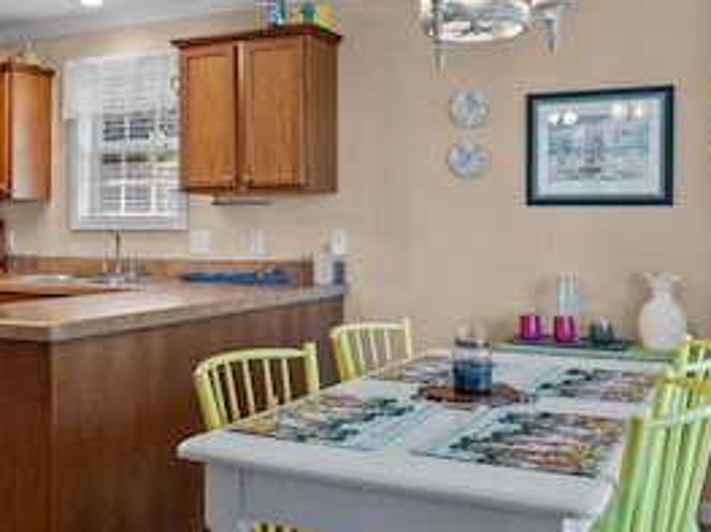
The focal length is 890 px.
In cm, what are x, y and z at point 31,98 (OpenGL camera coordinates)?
(-197, 102, -522)

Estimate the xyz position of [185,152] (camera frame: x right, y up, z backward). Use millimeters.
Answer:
(-891, 592, -4544)

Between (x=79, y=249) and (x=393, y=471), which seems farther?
(x=79, y=249)

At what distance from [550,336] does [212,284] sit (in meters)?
1.72

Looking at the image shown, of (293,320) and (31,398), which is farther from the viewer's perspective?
(293,320)

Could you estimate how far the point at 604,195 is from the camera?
155 inches

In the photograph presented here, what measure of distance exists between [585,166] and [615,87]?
0.36m

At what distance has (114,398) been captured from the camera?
2962mm

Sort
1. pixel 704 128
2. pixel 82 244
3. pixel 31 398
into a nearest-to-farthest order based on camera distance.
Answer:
1. pixel 31 398
2. pixel 704 128
3. pixel 82 244

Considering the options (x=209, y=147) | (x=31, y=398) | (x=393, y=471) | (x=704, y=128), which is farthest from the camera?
(x=209, y=147)

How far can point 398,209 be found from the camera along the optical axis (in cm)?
437

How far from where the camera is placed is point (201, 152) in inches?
177

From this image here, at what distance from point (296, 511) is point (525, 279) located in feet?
8.27

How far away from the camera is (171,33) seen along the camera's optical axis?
497cm

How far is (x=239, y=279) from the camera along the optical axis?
465cm

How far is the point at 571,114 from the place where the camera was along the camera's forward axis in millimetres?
3976

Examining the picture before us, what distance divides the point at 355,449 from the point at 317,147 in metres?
2.67

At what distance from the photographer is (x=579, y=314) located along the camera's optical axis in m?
3.98

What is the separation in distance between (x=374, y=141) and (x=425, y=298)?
814 millimetres

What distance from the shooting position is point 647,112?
12.6ft

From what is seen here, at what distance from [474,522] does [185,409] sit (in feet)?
6.27

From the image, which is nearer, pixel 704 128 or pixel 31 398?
pixel 31 398

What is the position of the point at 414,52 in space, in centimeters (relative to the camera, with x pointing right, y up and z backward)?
(28, 104, -428)
